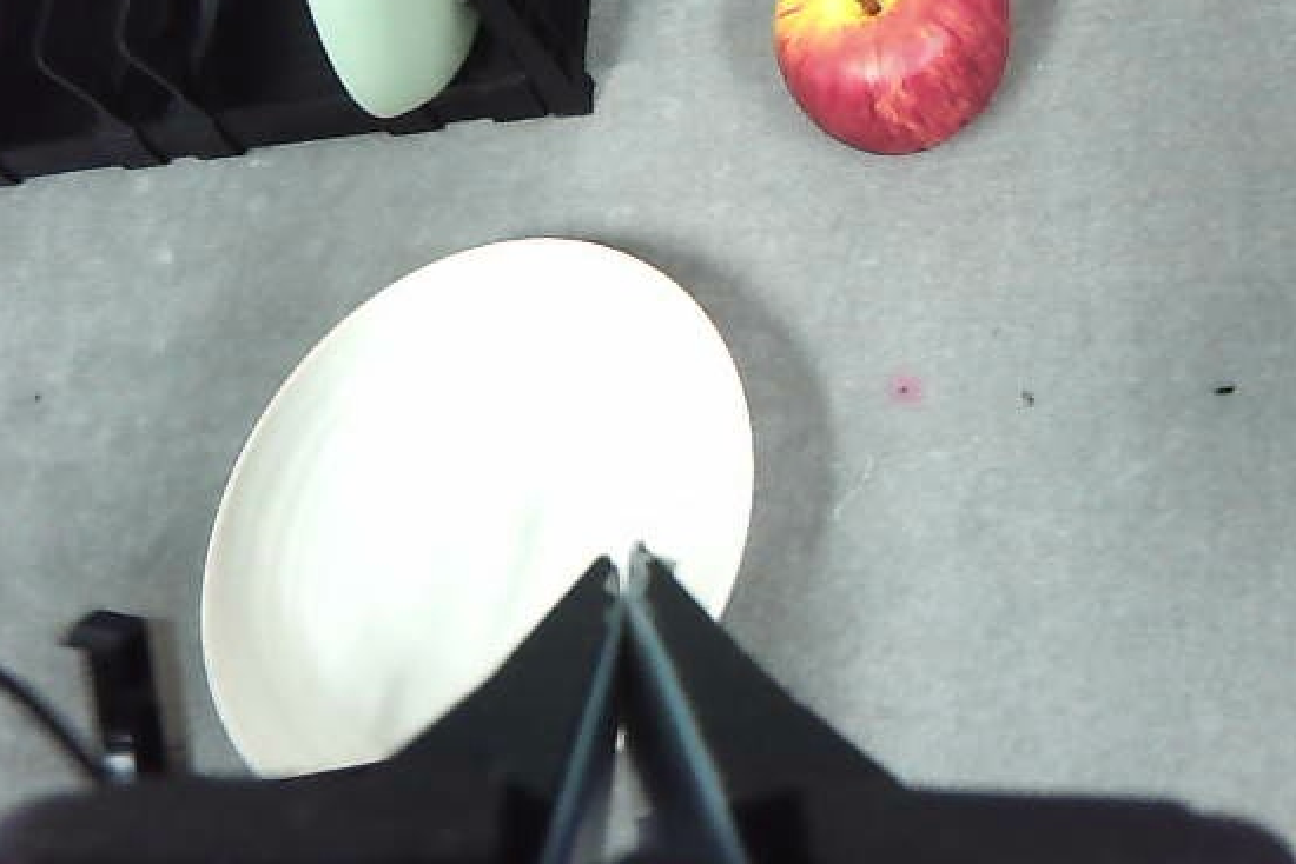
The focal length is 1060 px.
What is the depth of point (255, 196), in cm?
46.3
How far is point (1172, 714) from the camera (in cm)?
29.1
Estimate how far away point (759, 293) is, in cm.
36.8
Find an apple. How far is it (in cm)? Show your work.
Location: (889, 24)
Opposite edges: (774, 24), (1007, 24)
Size in the image = 1007 - 774 = 233 px
Physical size ≈ 6.8 cm
Depth = focal length * physical size / size in the image = 1060 * 6.8 / 233 = 30.9 cm
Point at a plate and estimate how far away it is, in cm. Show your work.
Location: (521, 413)
Opposite edges: (203, 598), (735, 369)
Size in the image = sqrt((735 - 203)^2 + (598 - 369)^2) = 579 px
Physical size ≈ 21.0 cm
Depth = focal length * physical size / size in the image = 1060 * 21.0 / 579 = 38.4 cm
